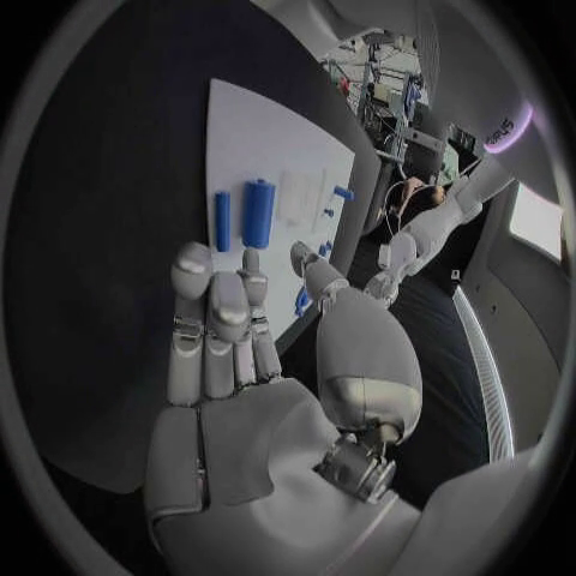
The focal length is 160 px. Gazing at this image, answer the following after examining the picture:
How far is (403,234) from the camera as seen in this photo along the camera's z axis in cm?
38.5

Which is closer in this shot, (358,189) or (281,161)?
(281,161)

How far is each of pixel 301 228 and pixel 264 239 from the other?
132 millimetres

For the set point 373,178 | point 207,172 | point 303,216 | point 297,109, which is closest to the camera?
point 207,172

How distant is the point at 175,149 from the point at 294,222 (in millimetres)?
195

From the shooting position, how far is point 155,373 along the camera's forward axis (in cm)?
15.9

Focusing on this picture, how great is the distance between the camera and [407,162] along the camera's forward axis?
931mm

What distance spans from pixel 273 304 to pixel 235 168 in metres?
0.212

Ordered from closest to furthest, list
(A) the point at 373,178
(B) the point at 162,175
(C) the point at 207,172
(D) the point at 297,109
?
1. (B) the point at 162,175
2. (C) the point at 207,172
3. (D) the point at 297,109
4. (A) the point at 373,178

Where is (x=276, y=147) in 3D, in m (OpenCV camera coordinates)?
(-0.008, -0.136, 0.166)

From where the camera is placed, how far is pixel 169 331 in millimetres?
161

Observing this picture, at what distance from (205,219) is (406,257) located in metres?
0.473

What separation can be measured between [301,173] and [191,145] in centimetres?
16.4

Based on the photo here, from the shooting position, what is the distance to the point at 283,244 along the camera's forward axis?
10.17 inches

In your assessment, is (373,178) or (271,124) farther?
(373,178)

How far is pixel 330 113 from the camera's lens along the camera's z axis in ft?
0.684

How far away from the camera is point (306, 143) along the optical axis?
0.201 m

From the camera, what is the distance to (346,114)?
0.794 ft

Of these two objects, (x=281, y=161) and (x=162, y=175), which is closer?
(x=162, y=175)

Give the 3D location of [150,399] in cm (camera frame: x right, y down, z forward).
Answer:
(-19.0, 12.7, 16.2)

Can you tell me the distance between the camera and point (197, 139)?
0.342 feet

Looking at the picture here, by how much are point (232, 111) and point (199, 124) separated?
0.106 ft

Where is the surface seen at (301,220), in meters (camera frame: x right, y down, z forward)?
(0.032, -0.095, 0.273)
